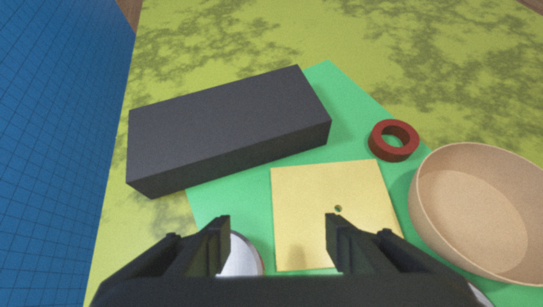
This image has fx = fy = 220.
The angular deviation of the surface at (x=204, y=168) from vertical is 0°.
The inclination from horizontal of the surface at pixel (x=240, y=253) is 0°.
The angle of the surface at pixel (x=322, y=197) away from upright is 90°.
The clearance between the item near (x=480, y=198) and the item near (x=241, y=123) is 9.5 cm.
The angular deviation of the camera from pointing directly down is 32°.
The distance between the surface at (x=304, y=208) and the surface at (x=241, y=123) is 11.8 cm.
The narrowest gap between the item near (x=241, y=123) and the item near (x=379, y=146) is 5.2 cm.
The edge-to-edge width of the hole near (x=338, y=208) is 0.8 cm.
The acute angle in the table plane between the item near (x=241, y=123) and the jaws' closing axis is 17°.
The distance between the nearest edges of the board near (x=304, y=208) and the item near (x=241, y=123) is 1.2 cm.
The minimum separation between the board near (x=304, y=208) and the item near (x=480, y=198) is 1.3 cm.
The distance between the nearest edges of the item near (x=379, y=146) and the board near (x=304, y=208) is 0.9 cm.
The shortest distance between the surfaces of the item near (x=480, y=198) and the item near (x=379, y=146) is 2.0 cm.
